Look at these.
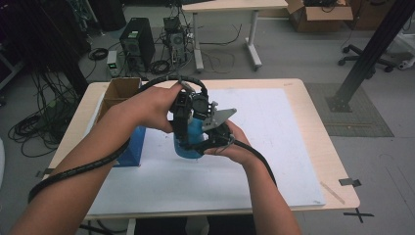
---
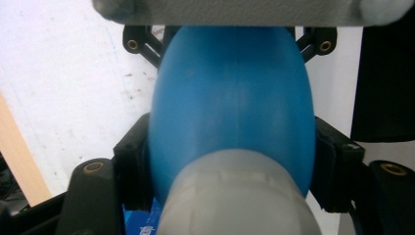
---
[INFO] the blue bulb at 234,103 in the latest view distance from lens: 0.067 m
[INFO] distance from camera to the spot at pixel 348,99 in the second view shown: 0.265 m
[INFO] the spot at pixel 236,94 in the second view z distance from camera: 0.067 m
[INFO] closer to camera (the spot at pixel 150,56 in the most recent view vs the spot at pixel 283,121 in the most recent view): The spot at pixel 283,121 in the most recent view
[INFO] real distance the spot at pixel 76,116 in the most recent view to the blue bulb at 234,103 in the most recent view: 0.328 m
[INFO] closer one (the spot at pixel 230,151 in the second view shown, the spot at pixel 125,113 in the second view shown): The spot at pixel 230,151 in the second view shown
